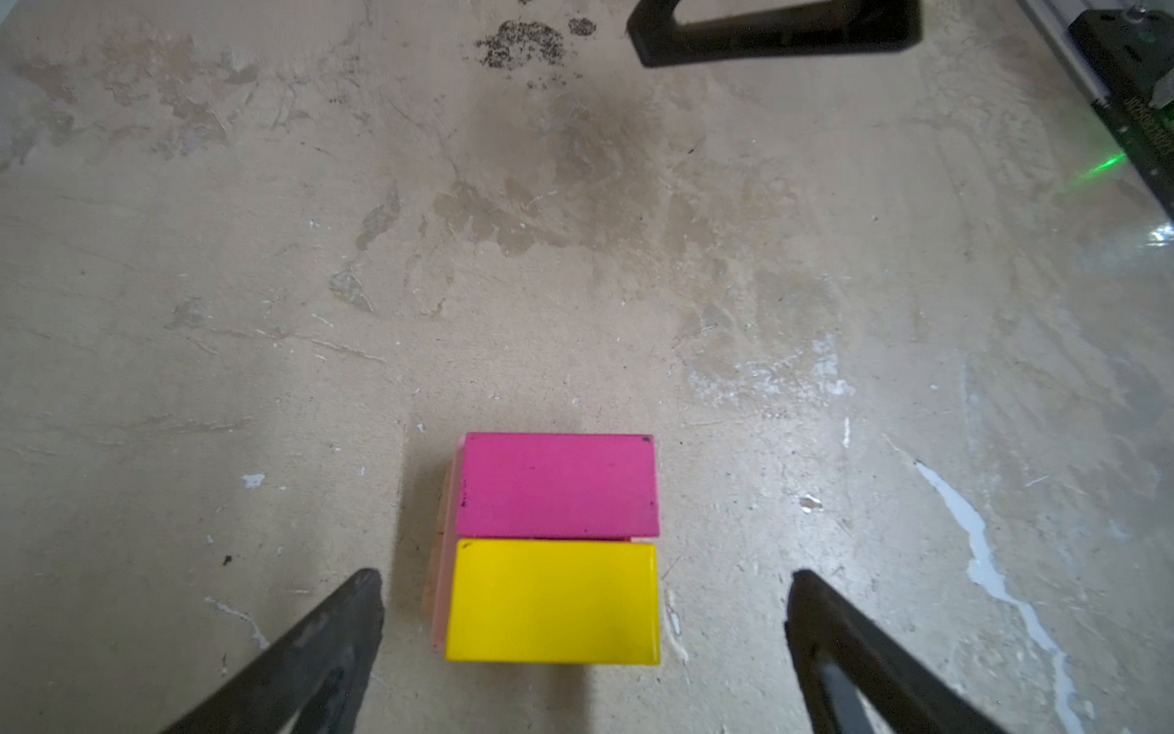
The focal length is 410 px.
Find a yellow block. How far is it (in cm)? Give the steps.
Pixel: (548, 600)
Edges: (452, 600), (657, 603)
Size in pixels = √((657 - 452)² + (603 - 600)²) = 205 px
True size ≈ 5.8 cm
Distance from the camera = focal length · true size / size in pixels = 410 · 5.8 / 205 = 11.6 cm
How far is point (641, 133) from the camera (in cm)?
24.3
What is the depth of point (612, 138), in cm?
24.1
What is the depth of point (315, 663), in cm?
7.2
